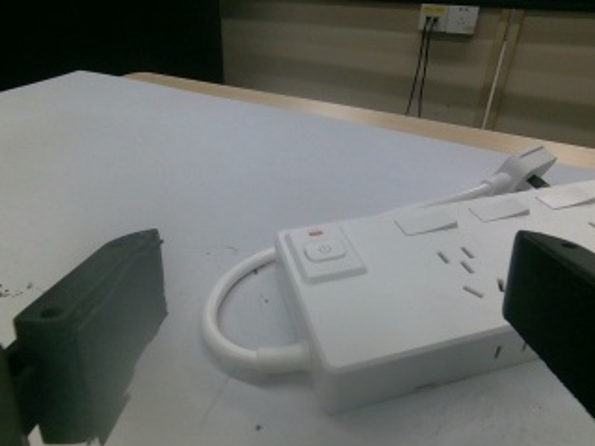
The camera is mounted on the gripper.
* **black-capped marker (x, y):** Not in the image.
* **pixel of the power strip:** (462, 287)
